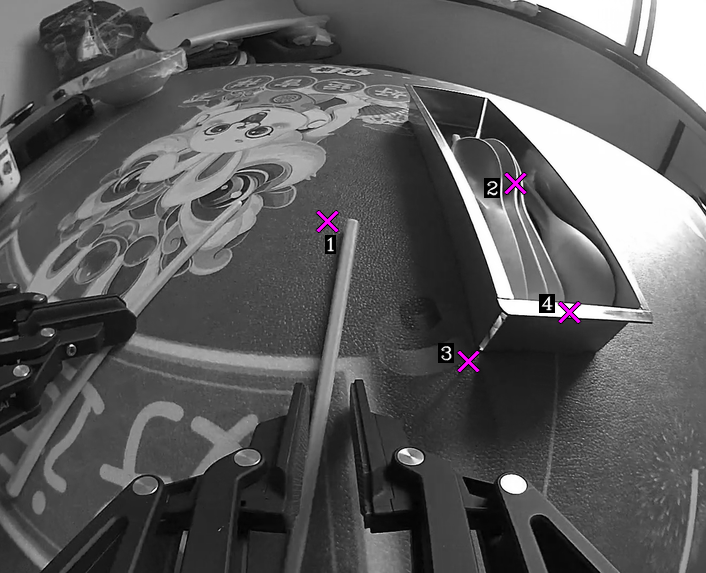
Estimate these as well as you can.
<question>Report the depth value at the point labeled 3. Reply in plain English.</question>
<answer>The photo places the point labeled 3 at a depth of 14.1 cm.</answer>
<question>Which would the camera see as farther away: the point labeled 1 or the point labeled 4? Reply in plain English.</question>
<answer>Comparing how far the point labeled 1 and the point labeled 4 are from the camera, the farther is the point labeled 1.</answer>
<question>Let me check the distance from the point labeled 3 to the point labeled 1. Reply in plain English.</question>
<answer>Taking depth into account, the point labeled 3 and the point labeled 1 are 11.4 cm apart.</answer>
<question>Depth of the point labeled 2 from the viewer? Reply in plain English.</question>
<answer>The depth of the point labeled 2 is 20.0 cm.</answer>
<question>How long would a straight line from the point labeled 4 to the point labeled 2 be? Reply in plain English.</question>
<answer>distance from the point labeled 4 to the point labeled 2 is roughly 12.2 cm</answer>
